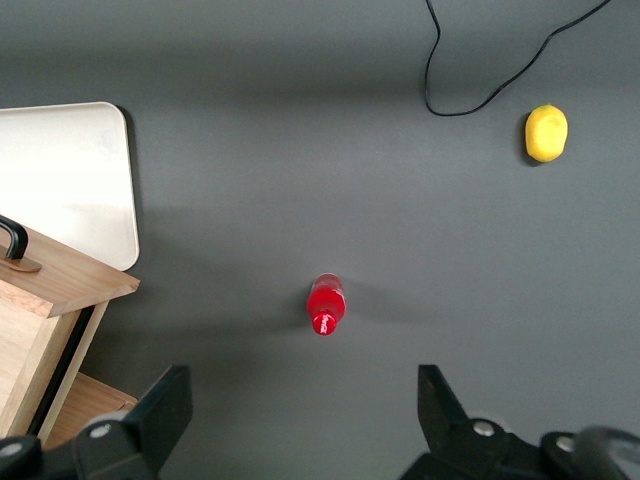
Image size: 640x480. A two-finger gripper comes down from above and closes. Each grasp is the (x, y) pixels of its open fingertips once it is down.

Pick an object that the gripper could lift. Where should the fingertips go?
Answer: [[530, 107], [550, 163]]

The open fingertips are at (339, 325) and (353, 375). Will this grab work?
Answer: No

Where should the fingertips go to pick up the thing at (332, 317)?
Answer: [[295, 315], [348, 300]]

